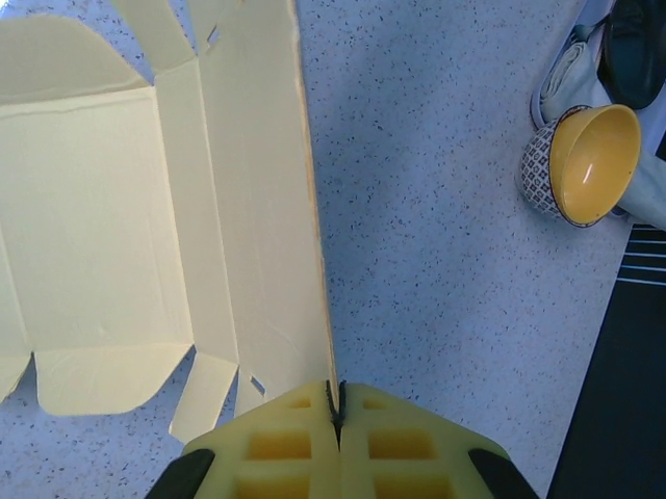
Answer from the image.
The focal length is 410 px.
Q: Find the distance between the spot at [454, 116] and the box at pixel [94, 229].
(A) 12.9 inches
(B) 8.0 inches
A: A
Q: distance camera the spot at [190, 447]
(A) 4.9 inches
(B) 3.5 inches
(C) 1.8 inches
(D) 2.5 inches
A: D
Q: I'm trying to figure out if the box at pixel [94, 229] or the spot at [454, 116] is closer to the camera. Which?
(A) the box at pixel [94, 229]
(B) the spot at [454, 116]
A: A
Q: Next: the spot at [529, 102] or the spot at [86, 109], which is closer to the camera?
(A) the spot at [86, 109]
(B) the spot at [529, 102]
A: A
